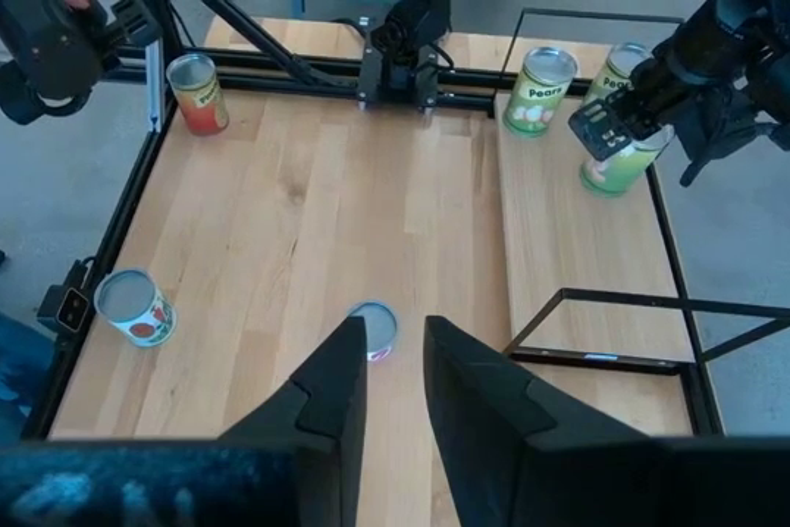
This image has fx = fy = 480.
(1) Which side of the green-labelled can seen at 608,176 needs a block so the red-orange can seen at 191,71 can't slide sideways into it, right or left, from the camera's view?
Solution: left
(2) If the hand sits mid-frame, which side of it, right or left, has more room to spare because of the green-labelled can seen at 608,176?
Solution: left
